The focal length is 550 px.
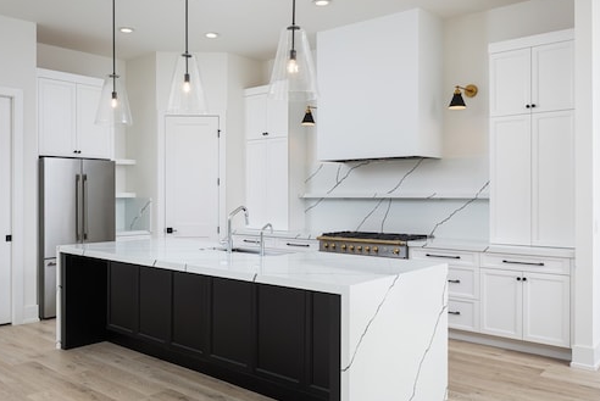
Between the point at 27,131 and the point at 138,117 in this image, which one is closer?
the point at 27,131

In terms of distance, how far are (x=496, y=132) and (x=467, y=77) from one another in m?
0.85

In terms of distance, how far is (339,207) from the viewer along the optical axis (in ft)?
19.9

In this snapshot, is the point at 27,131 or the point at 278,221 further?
the point at 278,221

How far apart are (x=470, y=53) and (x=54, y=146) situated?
4.24m

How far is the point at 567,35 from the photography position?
432 centimetres

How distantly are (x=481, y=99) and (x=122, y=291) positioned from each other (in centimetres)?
362

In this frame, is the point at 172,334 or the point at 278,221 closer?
the point at 172,334

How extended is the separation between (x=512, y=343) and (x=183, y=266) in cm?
287

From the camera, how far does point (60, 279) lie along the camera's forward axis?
430 cm

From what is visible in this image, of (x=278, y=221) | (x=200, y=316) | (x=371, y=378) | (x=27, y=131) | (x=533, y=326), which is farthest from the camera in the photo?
(x=278, y=221)

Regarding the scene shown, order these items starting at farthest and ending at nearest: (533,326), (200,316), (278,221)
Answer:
(278,221), (533,326), (200,316)

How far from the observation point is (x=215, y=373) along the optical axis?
3660 mm

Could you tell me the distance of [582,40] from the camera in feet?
13.6

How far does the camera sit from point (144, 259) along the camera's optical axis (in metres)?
3.51

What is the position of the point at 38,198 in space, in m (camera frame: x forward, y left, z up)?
(5.37, 2.62, 0.02)

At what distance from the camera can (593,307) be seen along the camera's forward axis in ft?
13.2

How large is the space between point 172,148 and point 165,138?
140mm

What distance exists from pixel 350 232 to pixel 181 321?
8.34 feet

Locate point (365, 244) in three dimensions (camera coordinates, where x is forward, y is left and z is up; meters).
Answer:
(5.09, -0.60, -0.41)

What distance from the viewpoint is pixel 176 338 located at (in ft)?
12.2

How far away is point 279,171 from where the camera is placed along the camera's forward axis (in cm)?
628

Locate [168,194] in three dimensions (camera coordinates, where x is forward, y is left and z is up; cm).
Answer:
(637, 154, 7)
